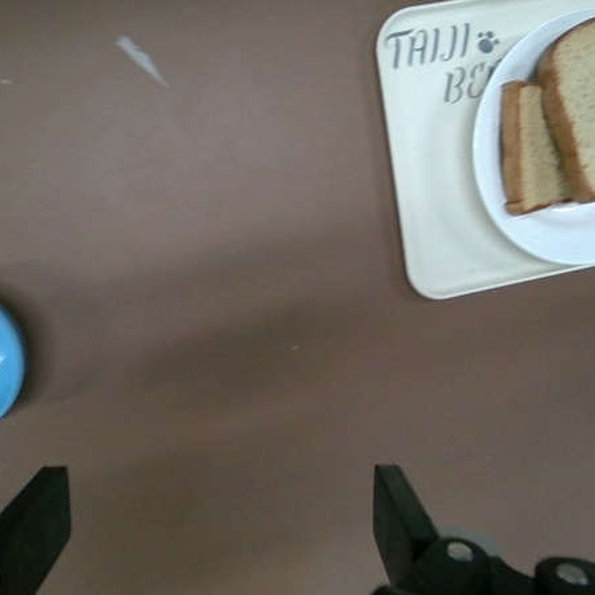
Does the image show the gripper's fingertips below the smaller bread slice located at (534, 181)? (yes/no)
Yes

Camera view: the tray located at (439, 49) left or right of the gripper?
right

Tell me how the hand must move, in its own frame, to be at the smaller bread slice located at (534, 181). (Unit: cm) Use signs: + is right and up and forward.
25.8, 12.5, 30.6

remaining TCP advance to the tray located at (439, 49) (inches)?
12.7

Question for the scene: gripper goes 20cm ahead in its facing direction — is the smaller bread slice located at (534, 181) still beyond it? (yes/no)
Yes

